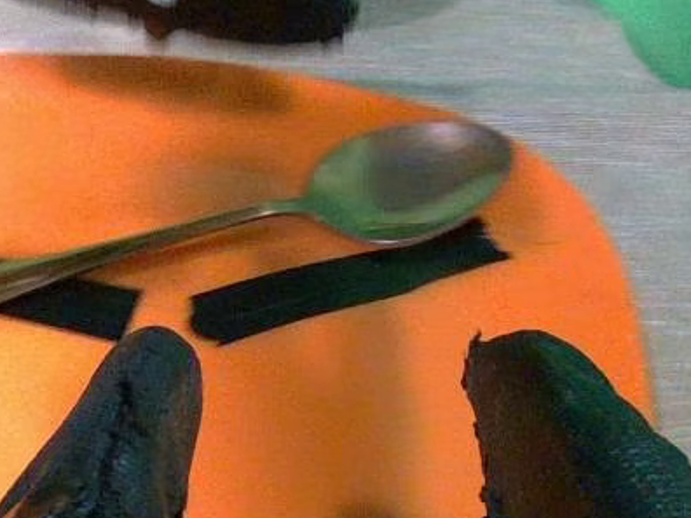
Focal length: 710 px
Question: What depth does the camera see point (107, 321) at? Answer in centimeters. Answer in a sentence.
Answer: It's about 16.3 cm away.

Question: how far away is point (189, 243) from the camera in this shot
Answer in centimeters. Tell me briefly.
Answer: Roughly 18.5 cm.

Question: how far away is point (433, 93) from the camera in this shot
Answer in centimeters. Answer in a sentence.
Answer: It's about 25.1 cm away.

